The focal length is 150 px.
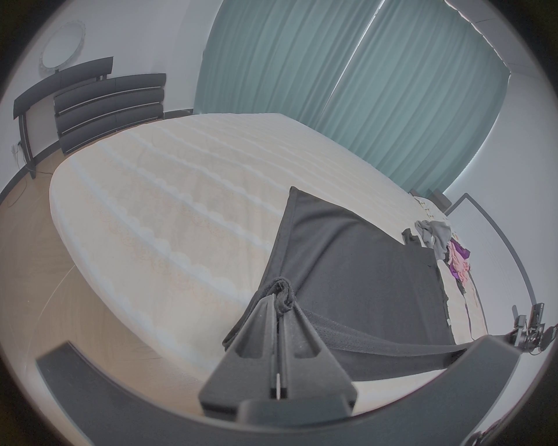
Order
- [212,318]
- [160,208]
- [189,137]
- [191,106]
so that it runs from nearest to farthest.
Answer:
[212,318] < [160,208] < [189,137] < [191,106]

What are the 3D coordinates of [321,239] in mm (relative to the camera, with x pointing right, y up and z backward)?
(72, -28, -247)

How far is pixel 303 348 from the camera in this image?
0.165 feet

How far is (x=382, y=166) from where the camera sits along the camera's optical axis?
1.392 m

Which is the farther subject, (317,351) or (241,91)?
(241,91)

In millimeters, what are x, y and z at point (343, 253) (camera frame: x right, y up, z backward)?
(112, -53, -247)

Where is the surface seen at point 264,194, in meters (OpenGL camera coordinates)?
(-0.026, 0.054, -0.285)

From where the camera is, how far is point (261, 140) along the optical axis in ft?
1.594

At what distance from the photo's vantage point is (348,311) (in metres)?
0.178

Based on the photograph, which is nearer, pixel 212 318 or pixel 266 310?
pixel 266 310

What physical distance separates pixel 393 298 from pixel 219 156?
18.49 inches

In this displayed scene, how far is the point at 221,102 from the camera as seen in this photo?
157.9 cm

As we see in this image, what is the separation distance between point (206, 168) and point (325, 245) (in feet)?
0.864

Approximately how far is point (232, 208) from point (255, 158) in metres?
0.201

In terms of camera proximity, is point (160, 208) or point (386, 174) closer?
point (160, 208)

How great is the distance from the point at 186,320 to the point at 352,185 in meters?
0.603

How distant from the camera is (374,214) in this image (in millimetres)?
430

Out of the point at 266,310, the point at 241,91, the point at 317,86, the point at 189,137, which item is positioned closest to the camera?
the point at 266,310

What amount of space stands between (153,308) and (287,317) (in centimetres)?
13.8

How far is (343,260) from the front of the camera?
237mm

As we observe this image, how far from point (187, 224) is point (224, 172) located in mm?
148

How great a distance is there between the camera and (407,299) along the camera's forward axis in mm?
232

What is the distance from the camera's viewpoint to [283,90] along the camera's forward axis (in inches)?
50.68
